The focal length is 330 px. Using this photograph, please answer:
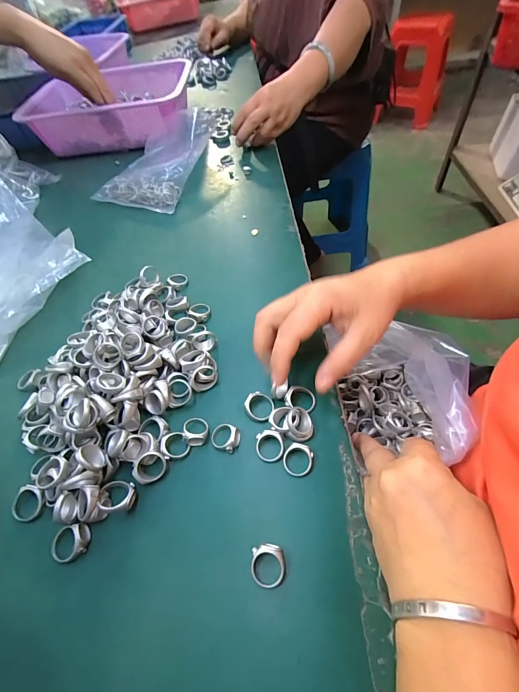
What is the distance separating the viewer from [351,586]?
20.7 cm

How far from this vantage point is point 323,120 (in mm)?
909

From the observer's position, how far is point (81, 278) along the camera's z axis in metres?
0.42

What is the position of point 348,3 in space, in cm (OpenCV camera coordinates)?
(15.0, -57.8, 54.9)

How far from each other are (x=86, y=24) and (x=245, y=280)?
134.1cm

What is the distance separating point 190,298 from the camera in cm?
37.0

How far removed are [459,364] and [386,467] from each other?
0.15 m

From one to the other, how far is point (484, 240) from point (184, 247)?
0.33 m

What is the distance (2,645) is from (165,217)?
46.9 cm

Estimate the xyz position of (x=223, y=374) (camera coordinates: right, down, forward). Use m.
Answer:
(-0.035, 0.028, 0.311)

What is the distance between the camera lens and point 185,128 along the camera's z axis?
1.852 ft

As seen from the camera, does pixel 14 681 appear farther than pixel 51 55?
No

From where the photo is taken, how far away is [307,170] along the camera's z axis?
99.4cm

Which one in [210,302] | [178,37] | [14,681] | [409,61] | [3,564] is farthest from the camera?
[409,61]

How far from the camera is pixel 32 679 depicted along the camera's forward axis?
0.19 m

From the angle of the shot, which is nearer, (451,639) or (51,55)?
(451,639)

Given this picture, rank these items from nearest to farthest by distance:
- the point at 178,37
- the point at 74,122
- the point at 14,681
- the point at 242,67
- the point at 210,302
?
the point at 14,681, the point at 210,302, the point at 74,122, the point at 242,67, the point at 178,37

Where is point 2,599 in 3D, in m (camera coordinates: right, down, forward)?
(-0.172, 0.170, 0.217)

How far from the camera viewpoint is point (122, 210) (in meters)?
0.50

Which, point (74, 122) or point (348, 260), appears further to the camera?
point (348, 260)

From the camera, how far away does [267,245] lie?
16.60 inches

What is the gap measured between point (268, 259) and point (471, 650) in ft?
1.19

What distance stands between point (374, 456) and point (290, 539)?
3.30 inches
